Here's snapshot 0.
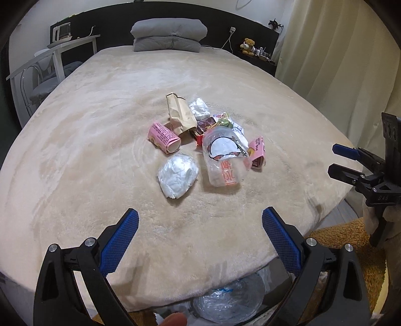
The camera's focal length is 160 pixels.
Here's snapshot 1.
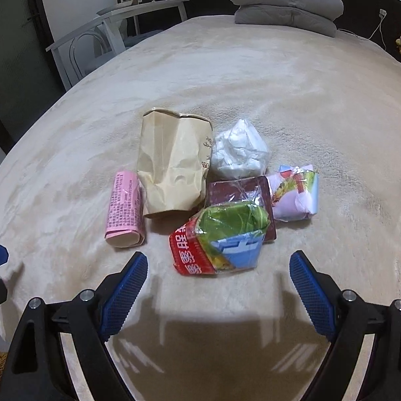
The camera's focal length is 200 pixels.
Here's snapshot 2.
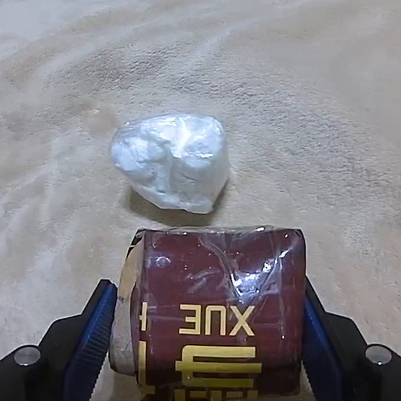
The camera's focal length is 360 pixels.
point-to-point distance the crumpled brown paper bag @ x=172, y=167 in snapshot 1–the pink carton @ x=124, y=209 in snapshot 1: 0.051 m
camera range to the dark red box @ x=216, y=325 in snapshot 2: 0.095 m
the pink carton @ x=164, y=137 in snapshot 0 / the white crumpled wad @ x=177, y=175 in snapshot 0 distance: 0.083 m
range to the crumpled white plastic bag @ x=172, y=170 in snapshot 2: 0.169 m
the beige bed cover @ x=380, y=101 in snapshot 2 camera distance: 0.200 m
